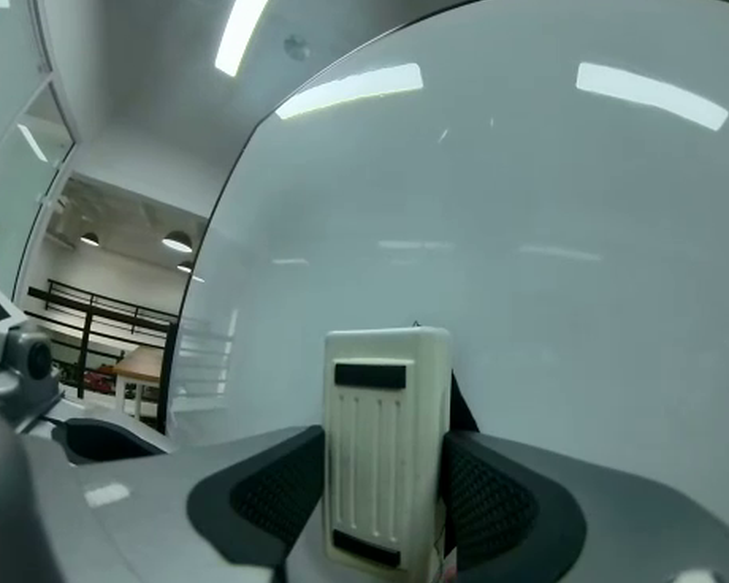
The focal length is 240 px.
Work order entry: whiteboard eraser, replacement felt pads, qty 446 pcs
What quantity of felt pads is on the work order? 446 pcs
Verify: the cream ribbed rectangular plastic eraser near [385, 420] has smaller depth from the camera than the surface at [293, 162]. Yes
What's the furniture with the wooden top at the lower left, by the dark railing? It looks like a table with a wooden top and white legs.
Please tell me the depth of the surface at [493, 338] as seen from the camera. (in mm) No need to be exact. 118 mm
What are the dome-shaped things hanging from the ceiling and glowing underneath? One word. Lamps
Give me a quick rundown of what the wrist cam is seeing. A gripper with black textured pads is holding a cream rectangular object with ribs and two black strips, in front of a large glossy white surface that reflects the ceiling lights. On the left there's a view into another area with dome-shaped hanging lamps, dark railings and a wood-topped table.
